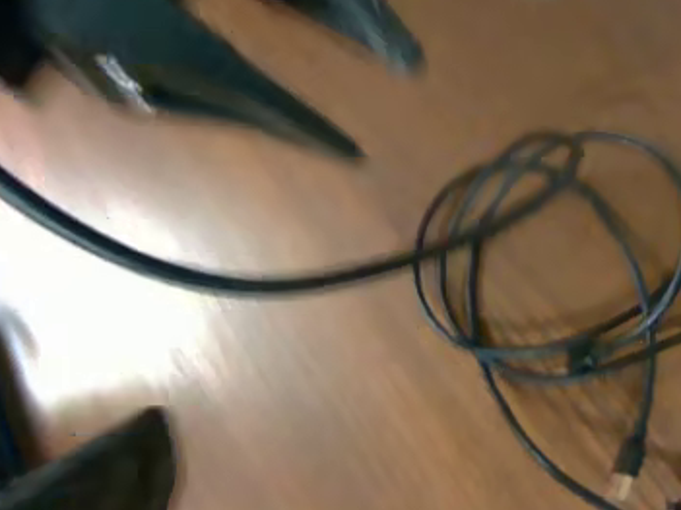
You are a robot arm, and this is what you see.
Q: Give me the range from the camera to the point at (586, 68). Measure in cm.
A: 41.2 centimeters
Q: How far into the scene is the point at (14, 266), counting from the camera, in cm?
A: 59.2 centimeters
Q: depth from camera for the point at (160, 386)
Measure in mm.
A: 482 millimeters
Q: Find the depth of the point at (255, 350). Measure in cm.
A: 45.7 centimeters
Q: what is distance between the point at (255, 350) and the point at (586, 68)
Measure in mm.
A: 303 millimeters
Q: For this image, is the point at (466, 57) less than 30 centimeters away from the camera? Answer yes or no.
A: No
